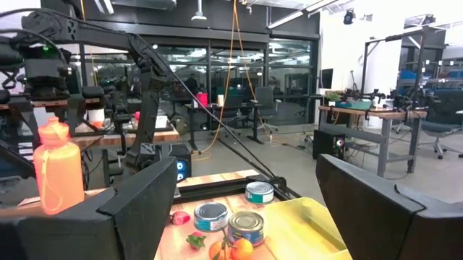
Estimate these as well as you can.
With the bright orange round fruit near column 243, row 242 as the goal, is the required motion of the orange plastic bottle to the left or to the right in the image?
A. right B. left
A.
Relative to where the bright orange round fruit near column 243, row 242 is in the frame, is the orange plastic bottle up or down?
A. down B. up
B.
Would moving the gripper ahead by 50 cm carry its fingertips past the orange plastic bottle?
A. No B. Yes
B.
